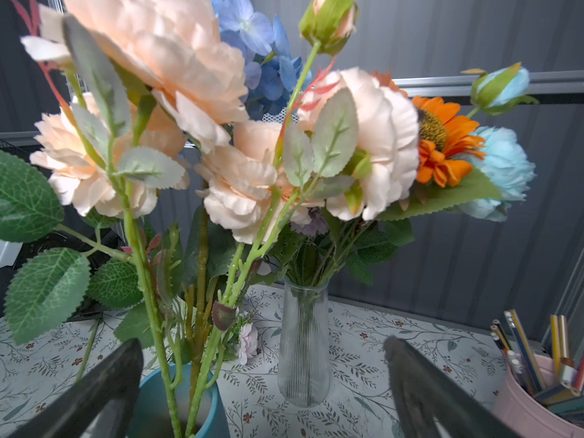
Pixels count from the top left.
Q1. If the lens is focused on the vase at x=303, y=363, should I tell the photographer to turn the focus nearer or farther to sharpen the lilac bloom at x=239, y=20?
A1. nearer

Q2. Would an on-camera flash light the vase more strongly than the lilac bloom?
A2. no

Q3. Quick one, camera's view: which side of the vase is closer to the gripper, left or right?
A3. left

